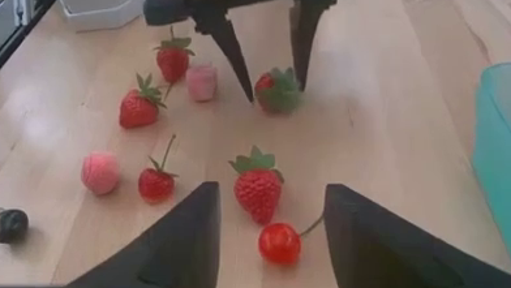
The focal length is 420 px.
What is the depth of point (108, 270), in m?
0.06
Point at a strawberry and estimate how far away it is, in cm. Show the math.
Pixel: (257, 188)
Edges: (234, 195), (282, 176)
Span in pixels = sqrt((282 - 234)^2 + (195 - 176)^2) = 52 px
Physical span ≈ 3.4 cm
Depth = focal length * physical span / span in pixels = 420 * 3.4 / 52 = 27.5 cm
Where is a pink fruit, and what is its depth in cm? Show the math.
Pixel: (101, 172)
Edges: (100, 153), (100, 194)
Span in pixels = 194 - 153 = 41 px
Physical span ≈ 3.2 cm
Depth = focal length * physical span / span in pixels = 420 * 3.2 / 41 = 32.8 cm
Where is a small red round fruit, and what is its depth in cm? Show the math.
Pixel: (278, 236)
Edges: (258, 244), (300, 244)
Span in pixels = 300 - 258 = 42 px
Physical span ≈ 2.5 cm
Depth = focal length * physical span / span in pixels = 420 * 2.5 / 42 = 25.0 cm
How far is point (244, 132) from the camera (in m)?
0.35
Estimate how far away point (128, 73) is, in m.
0.45
